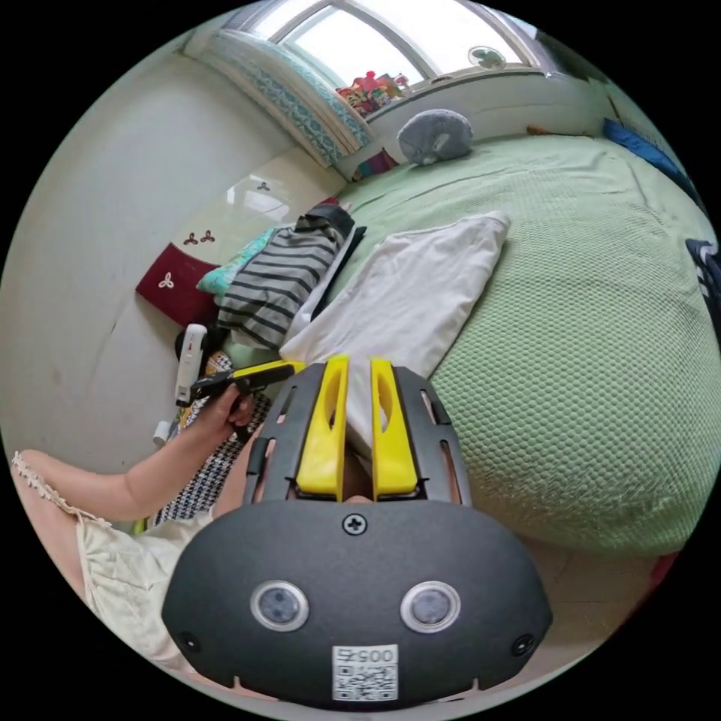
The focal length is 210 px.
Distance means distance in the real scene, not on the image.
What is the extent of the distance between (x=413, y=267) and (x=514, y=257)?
0.580 ft

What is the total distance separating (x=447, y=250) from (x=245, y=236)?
1351 mm

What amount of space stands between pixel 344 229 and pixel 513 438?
23.19 inches

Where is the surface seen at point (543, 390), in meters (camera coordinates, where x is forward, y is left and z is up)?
(0.157, -0.175, -0.026)

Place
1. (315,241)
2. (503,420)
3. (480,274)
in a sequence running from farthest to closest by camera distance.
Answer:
1. (315,241)
2. (480,274)
3. (503,420)

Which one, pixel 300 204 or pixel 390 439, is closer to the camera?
pixel 390 439

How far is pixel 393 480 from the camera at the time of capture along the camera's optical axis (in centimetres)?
6.1

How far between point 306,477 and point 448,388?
20.0 cm

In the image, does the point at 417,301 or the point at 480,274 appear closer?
the point at 480,274

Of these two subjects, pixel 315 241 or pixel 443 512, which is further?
pixel 315 241

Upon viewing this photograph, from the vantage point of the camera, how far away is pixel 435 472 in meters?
0.062

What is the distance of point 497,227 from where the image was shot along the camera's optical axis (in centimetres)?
25.3

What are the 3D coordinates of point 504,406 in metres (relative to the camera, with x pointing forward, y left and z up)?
(0.178, -0.140, -0.042)

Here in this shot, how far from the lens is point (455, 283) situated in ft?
0.933

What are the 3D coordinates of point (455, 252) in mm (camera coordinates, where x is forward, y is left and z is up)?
(307, -157, 189)

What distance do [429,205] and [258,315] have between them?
56.1 cm

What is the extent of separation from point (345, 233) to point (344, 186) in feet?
5.225

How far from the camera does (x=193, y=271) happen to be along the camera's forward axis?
0.915 meters

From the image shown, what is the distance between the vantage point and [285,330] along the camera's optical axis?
1.416 ft

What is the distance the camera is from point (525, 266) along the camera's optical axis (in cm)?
22.5

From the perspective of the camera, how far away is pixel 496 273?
252mm

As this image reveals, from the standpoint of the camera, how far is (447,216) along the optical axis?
40.8 cm

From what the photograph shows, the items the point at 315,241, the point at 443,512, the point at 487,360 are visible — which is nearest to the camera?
the point at 443,512
